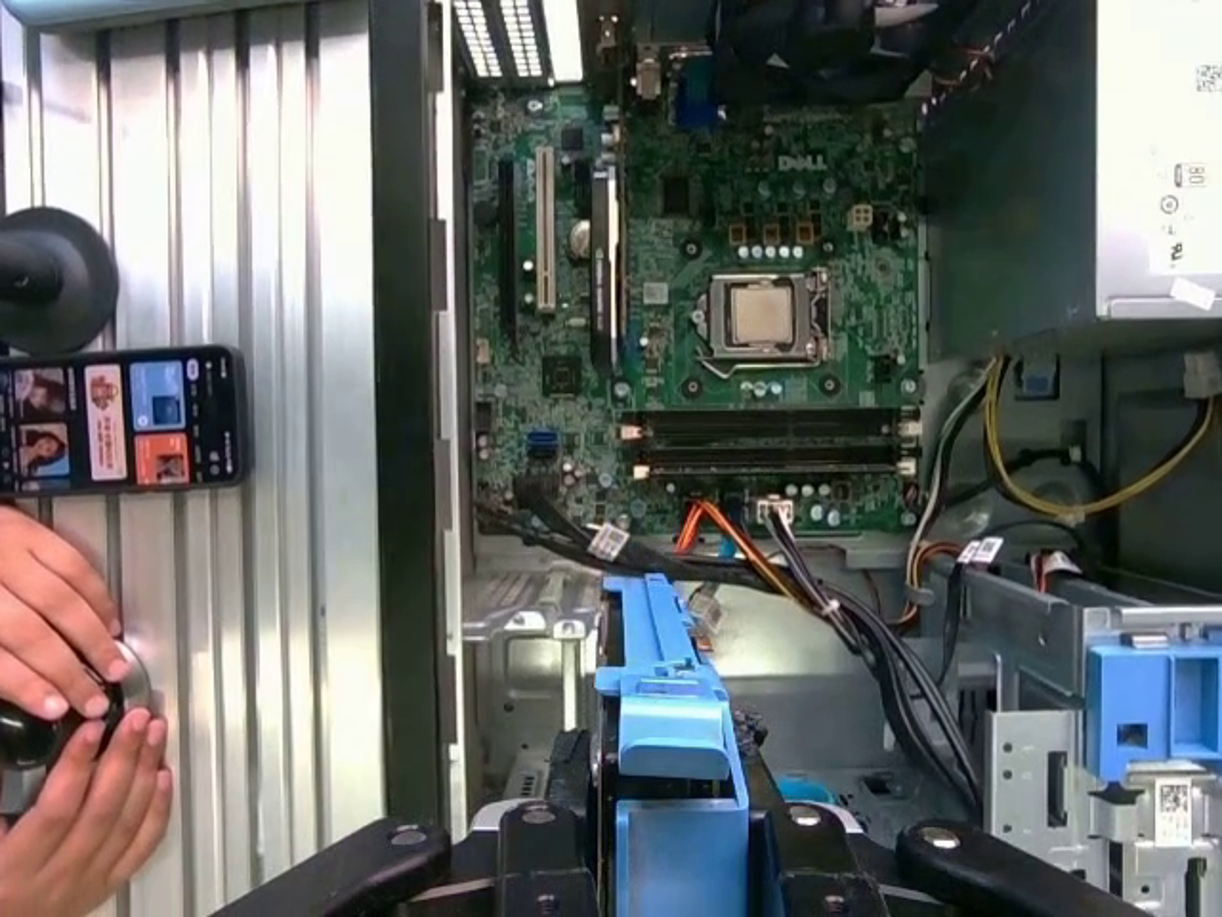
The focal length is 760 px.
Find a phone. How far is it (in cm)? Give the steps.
Location: (107, 421)
Opposite edges: (119, 352), (126, 491)
Size in pixels = sqrt((126 - 119)^2 + (491 - 352)^2) = 139 px
Actual size: about 7.8 cm
Depth = focal length * actual size / size in pixels = 760 * 7.8 / 139 = 42.6 cm
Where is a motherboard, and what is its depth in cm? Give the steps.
Location: (697, 314)
Opposite edges: (474, 311), (919, 311)
Size in pixels = 919 - 474 = 445 px
Actual size: about 24.3 cm
Depth = focal length * actual size / size in pixels = 760 * 24.3 / 445 = 41.5 cm
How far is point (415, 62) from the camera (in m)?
0.26
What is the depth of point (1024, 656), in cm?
31.2
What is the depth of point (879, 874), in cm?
10.6
